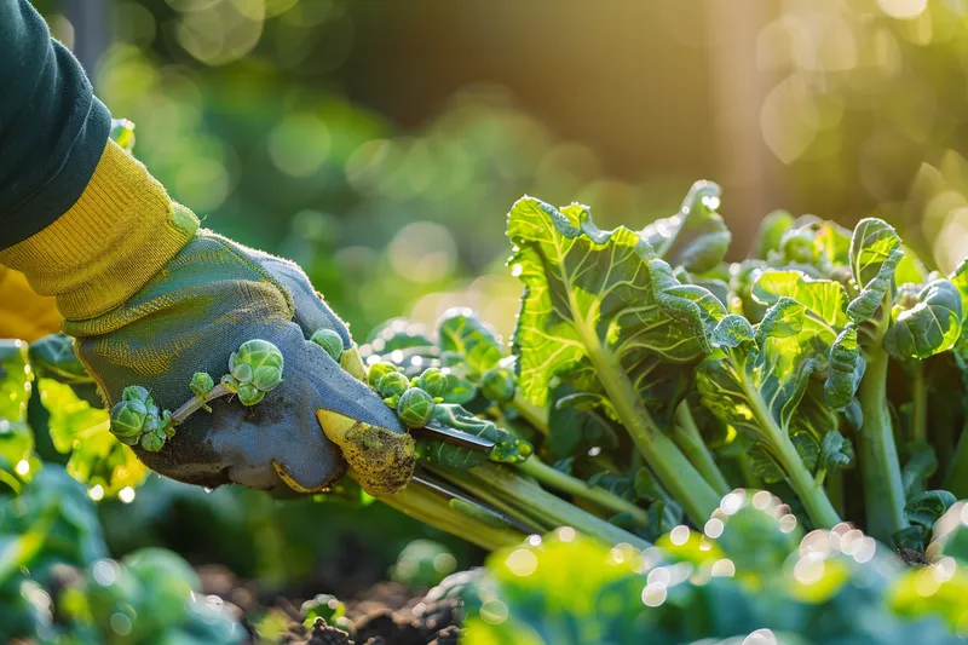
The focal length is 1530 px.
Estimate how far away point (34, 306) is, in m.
0.70
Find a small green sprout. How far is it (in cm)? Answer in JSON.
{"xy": [163, 422], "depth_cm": 58.1}
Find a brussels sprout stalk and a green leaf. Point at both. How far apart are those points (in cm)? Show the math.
Brussels sprout stalk: at (879, 453), depth: about 60.8 cm
Green leaf: at (600, 309), depth: about 60.2 cm
Gap in the image plane: about 12.5 cm
Depth gap = 60.8 - 60.2 = 0.6 cm
Total distance = sqrt(gap in the image plane^2 + depth gap^2) = sqrt(12.5^2 + 0.6^2) = 12.5 cm
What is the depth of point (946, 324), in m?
0.58
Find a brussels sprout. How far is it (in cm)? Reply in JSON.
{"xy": [254, 370], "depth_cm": 56.8}
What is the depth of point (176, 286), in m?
0.59
